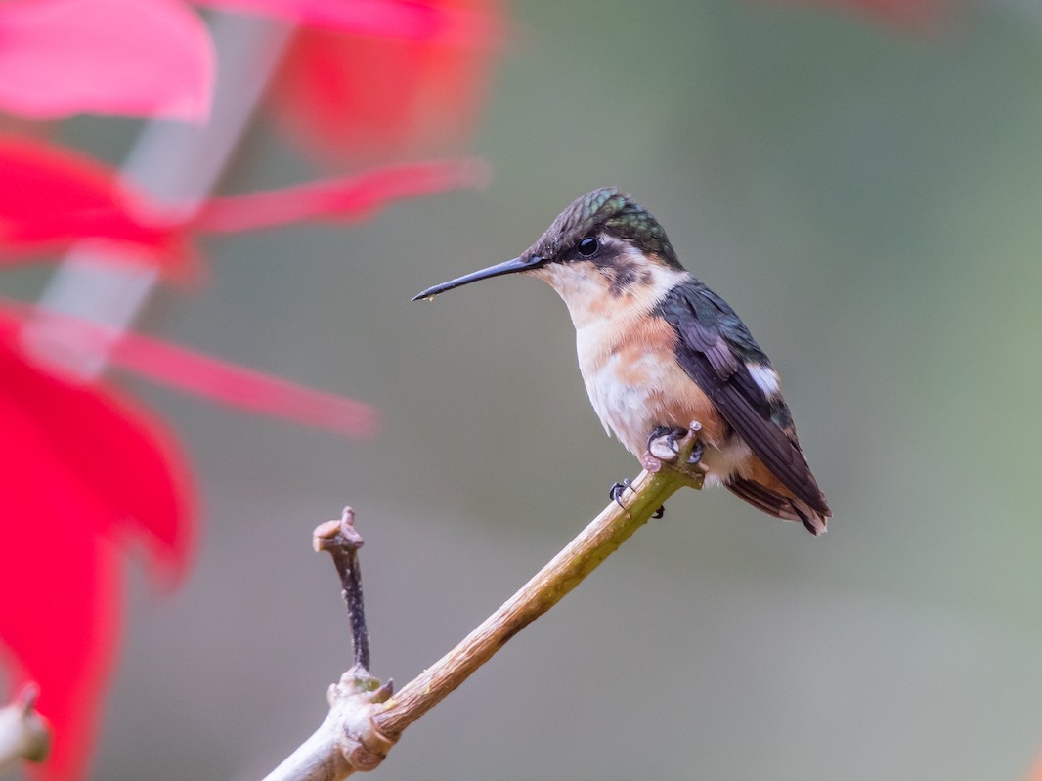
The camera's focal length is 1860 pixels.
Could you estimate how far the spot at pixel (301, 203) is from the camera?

That's 20.3 centimeters.

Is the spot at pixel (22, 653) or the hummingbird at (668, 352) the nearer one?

Looks like the spot at pixel (22, 653).

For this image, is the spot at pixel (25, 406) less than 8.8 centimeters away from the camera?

no

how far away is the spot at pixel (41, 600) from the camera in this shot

Depth: 21.5 centimeters.

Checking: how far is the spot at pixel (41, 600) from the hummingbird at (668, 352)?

It comes to 9.2 centimeters.

